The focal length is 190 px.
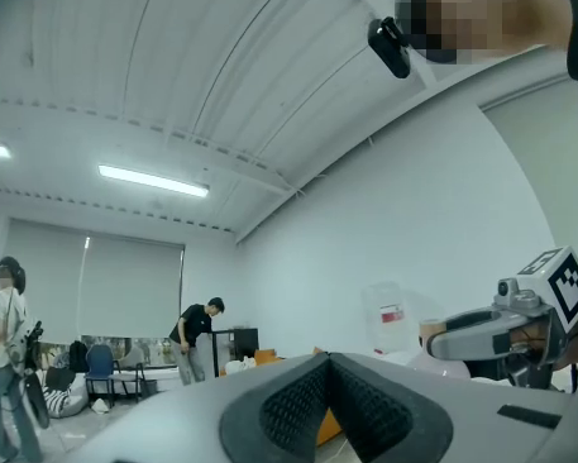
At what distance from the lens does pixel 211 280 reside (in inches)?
148.29

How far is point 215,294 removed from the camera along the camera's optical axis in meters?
3.689

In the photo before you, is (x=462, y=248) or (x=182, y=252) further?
(x=182, y=252)

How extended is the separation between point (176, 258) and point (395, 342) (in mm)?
3996

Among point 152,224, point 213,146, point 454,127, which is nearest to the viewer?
point 454,127

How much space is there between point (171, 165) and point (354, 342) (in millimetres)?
2952

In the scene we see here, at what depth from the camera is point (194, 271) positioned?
3649 mm

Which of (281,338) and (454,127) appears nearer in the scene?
(454,127)

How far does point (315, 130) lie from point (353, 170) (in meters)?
0.600

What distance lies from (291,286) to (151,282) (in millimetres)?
2744

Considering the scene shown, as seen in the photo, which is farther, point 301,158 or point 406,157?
point 301,158

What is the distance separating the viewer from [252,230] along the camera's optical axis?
12.789ft

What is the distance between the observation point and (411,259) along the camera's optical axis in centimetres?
128.0

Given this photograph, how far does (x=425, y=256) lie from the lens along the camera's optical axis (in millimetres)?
1195

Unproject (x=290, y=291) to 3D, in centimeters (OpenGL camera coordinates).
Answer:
(0.2, -79.7, -247.4)

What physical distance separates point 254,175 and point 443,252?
2.197 metres

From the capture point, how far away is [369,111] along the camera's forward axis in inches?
68.47

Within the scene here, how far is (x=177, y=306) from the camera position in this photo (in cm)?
333.6

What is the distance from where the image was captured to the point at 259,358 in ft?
8.131

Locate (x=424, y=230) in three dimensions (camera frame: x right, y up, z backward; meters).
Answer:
(1.033, 0.037, -1.252)

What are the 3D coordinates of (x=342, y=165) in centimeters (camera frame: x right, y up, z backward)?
(61.0, 81.2, -221.6)

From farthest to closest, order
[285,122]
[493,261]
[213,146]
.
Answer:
1. [213,146]
2. [285,122]
3. [493,261]

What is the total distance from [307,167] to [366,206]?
0.986 metres
